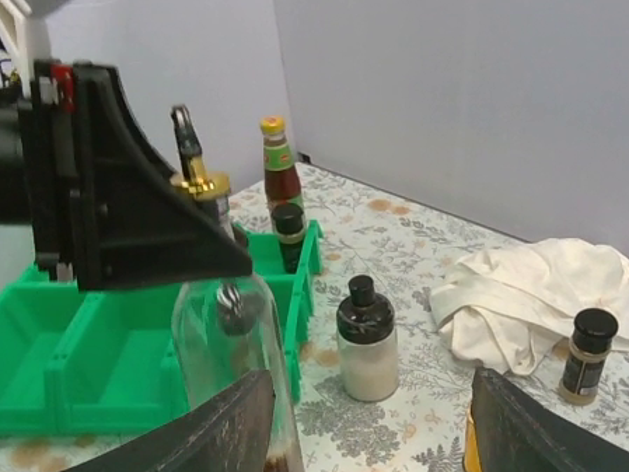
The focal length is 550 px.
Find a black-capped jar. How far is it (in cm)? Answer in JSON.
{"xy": [594, 325], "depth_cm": 52.8}
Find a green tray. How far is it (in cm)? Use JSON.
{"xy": [59, 360], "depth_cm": 55.6}
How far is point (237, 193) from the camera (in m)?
0.981
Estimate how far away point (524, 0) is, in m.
0.675
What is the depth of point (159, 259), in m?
0.276
